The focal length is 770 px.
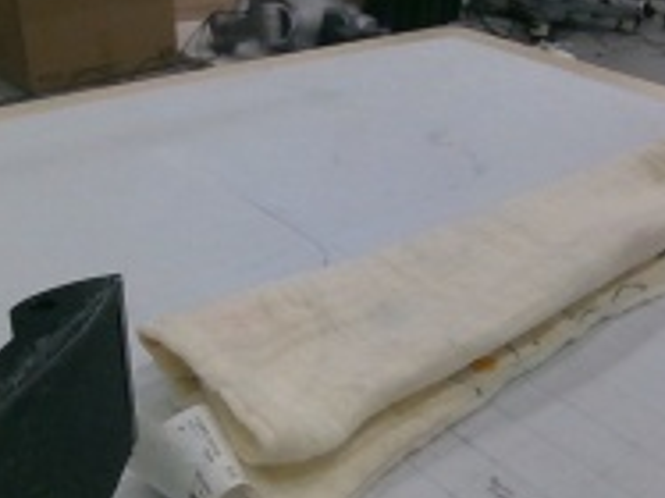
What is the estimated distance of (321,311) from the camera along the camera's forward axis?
258 millimetres

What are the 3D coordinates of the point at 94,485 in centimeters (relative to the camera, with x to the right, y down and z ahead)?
(-2.7, 2.7, 8.6)

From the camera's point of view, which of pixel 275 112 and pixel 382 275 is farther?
pixel 275 112

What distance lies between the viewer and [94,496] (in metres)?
0.086

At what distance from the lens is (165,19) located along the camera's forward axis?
8.420 feet

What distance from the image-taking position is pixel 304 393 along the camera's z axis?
216 millimetres

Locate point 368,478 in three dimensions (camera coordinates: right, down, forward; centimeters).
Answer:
(1.0, 6.3, 21.0)

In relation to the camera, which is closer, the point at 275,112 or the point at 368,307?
the point at 368,307

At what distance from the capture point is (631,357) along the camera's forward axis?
27.1 centimetres

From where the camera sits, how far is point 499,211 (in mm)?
321

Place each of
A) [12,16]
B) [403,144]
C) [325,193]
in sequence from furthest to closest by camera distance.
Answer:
[12,16] → [403,144] → [325,193]

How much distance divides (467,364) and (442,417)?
0.019m

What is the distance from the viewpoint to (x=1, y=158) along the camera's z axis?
386 mm

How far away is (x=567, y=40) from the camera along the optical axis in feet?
10.879

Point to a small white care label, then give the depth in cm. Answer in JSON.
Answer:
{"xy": [190, 457], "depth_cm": 19.3}

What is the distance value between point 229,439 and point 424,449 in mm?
60

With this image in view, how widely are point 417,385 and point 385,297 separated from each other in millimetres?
49

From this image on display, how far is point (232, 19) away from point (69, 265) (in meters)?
2.564
